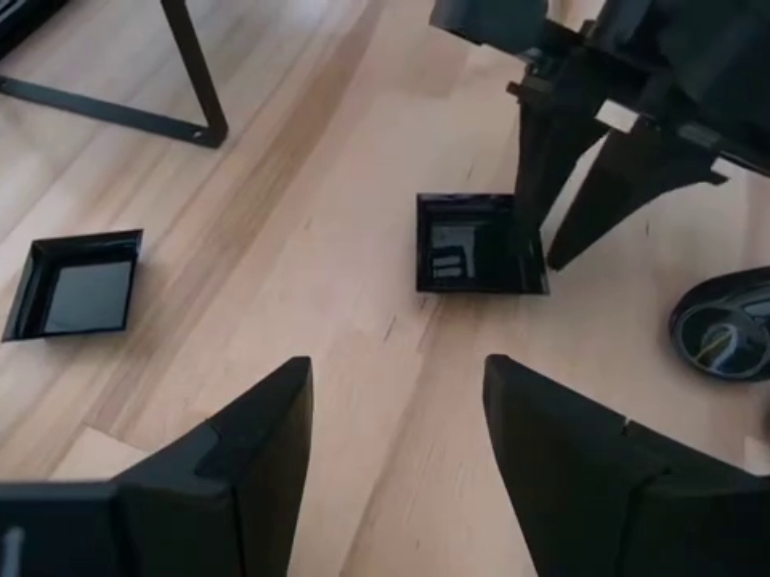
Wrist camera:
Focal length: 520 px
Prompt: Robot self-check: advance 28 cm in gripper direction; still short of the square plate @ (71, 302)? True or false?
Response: False.

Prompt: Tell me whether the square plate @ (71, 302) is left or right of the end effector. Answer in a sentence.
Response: It's left for the square plate @ (71, 302).

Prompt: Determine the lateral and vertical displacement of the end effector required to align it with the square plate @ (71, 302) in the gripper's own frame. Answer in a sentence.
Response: The gripper should go 16.1 cm left and 4.2 cm down.

